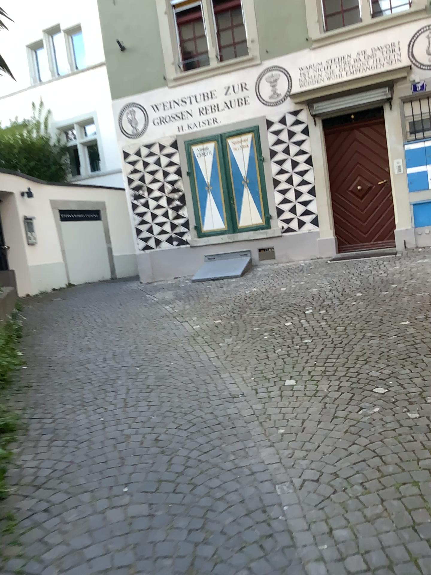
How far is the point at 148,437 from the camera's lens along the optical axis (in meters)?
2.74

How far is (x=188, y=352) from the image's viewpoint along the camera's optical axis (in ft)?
14.6

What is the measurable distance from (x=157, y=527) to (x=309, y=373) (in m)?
1.82

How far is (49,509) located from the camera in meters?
2.10

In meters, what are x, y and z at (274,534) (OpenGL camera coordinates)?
(0.23, -0.99, -1.87)

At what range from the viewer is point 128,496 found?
2.18 m

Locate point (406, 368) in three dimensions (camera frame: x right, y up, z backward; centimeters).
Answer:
(129, -59, -322)

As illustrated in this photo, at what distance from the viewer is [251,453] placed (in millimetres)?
2482

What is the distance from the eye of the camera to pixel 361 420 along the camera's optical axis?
265cm

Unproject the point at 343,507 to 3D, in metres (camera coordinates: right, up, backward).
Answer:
(0.53, -0.93, -1.96)

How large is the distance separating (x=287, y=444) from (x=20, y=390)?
85.5 inches

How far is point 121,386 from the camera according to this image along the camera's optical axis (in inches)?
143

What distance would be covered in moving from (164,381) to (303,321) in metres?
1.85

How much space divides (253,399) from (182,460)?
845 millimetres

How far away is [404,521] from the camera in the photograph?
1834mm

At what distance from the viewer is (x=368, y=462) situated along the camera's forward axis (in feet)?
7.34
